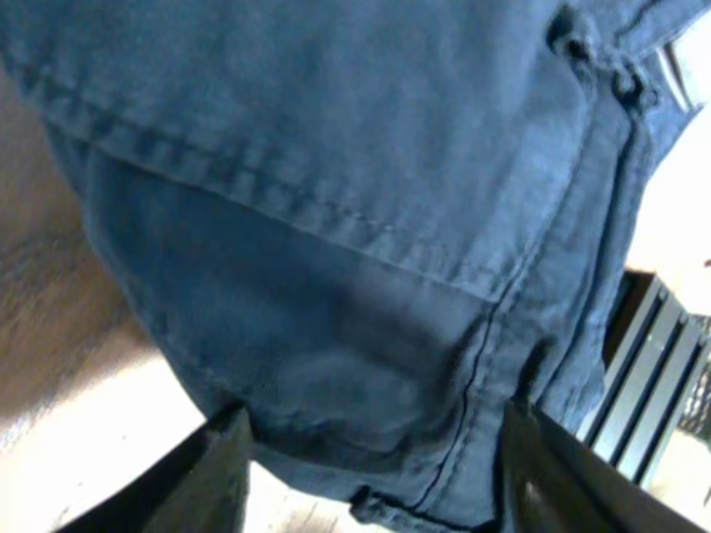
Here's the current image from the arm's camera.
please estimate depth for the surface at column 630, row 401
0.179 m
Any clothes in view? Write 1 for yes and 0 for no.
1
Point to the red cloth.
red cloth not visible
